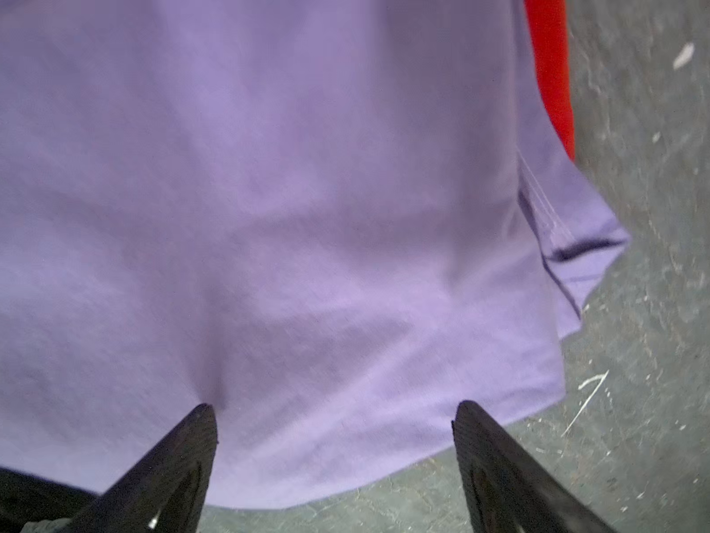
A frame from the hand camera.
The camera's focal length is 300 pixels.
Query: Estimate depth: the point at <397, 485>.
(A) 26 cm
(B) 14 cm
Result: (A)
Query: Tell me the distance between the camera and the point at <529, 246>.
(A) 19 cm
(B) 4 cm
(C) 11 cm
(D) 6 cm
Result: (C)
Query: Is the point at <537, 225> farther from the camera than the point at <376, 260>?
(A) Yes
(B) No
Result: (A)
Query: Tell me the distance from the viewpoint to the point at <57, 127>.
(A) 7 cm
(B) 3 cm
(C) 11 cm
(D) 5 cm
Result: (A)
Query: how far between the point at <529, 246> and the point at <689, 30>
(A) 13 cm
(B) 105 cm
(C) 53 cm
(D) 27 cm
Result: (A)
